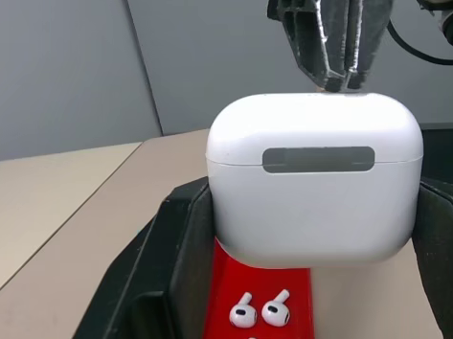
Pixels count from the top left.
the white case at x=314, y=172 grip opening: 4.8 centimeters
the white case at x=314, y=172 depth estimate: 8.2 centimeters
